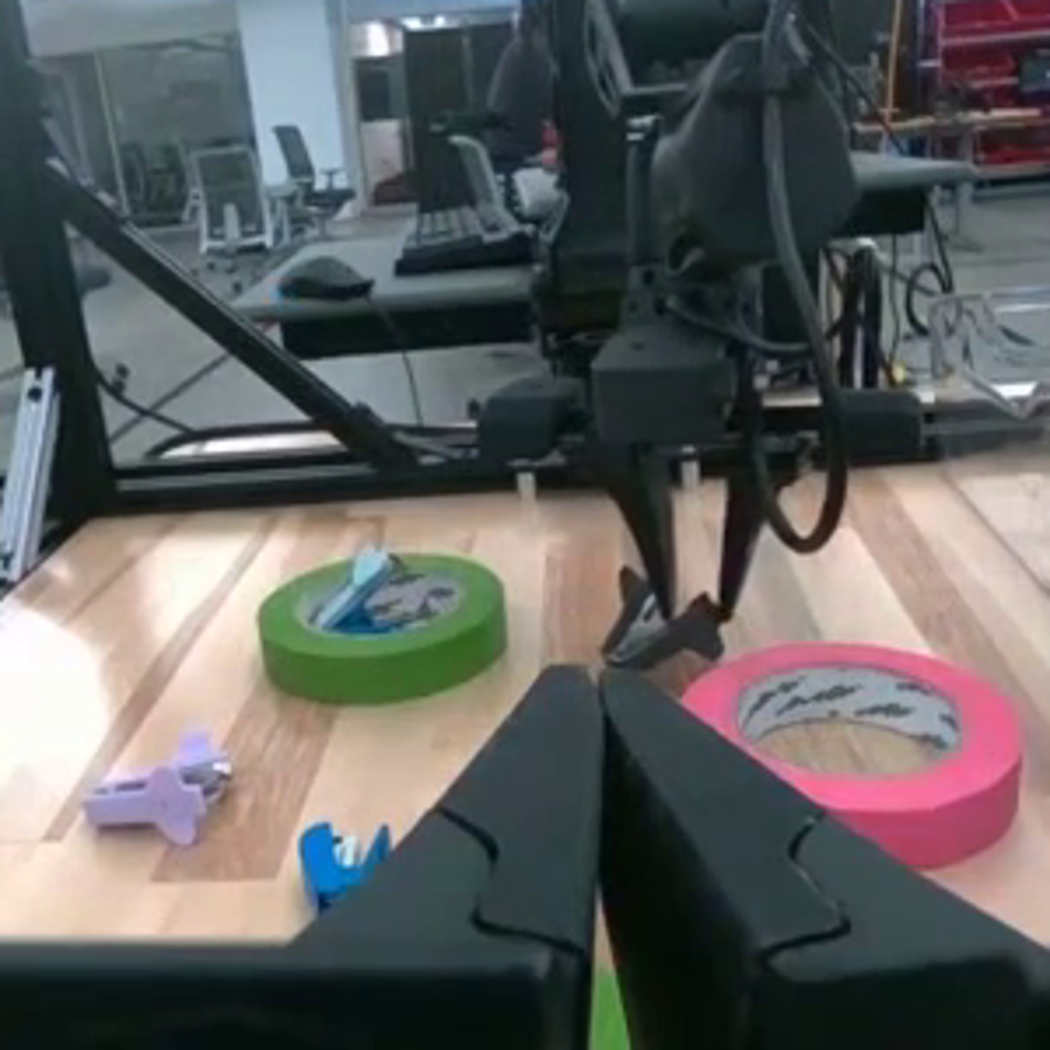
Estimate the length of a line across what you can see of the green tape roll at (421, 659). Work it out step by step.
Physical size ≈ 11.1 cm
Edges: (265, 643), (505, 620)
Apparent size = √((505 − 265)² + (643 − 620)²) = 241 px
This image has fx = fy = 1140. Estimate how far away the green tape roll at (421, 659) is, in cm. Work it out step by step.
Depth = focal length × physical size ÷ apparent size = 1140 × 11.1 ÷ 241 = 52.5 cm
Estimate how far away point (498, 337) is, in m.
1.155
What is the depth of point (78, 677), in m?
0.554
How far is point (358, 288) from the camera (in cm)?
115.8
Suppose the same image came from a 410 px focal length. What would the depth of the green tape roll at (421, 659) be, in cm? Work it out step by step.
Depth = focal length × physical size ÷ apparent size = 410 × 11.1 ÷ 241 = 18.9 cm
